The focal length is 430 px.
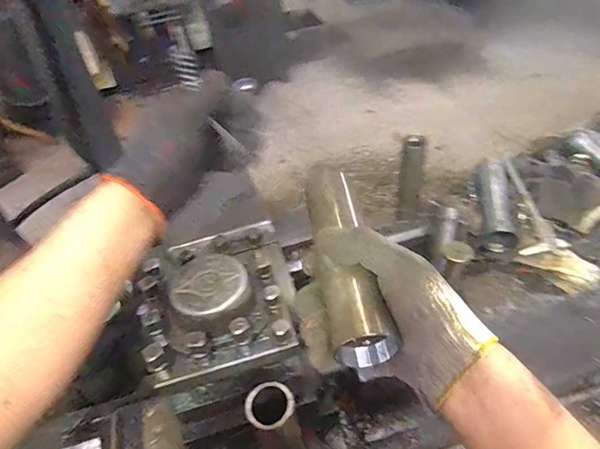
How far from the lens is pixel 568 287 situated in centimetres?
66.8

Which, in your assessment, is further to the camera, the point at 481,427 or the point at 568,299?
the point at 568,299

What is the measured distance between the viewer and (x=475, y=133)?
2.44 metres

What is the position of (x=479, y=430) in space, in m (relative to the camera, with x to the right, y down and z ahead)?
(0.111, 0.128, 0.266)

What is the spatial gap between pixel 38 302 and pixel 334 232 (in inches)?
8.48

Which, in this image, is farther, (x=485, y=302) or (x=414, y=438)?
(x=485, y=302)

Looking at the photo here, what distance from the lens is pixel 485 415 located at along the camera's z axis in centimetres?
26.4

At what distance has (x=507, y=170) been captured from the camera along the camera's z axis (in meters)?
0.79

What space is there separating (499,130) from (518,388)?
8.033 ft

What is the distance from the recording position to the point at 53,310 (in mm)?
310

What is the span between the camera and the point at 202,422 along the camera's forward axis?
0.50m

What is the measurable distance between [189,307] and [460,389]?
27.9cm

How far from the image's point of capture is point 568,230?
2.264 feet

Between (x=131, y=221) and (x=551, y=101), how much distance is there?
2656 mm

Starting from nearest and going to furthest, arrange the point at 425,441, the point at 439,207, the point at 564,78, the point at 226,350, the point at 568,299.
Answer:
the point at 226,350
the point at 425,441
the point at 568,299
the point at 439,207
the point at 564,78

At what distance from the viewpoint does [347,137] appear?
106.02 inches

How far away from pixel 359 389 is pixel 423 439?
0.10m

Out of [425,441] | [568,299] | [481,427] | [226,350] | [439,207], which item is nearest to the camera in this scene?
[481,427]

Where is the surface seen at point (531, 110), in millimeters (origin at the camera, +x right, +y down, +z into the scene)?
(1306, -644, 2415)

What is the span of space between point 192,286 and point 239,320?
2.80 inches

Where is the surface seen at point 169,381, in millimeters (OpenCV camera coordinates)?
(-134, 161, 440)

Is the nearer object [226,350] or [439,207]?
[226,350]

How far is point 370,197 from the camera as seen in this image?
128.6 centimetres
